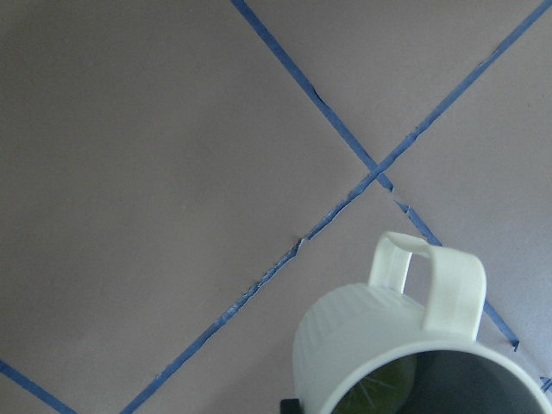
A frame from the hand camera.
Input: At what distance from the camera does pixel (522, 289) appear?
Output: 49.7cm
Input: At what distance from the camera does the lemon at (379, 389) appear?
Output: 19.8cm
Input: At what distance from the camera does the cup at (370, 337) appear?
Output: 15.2cm
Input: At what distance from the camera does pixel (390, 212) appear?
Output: 43.9cm
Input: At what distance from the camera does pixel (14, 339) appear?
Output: 37.5cm
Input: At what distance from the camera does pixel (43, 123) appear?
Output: 35.2cm
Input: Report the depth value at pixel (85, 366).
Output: 39.4cm
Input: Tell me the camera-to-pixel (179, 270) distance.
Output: 39.9cm
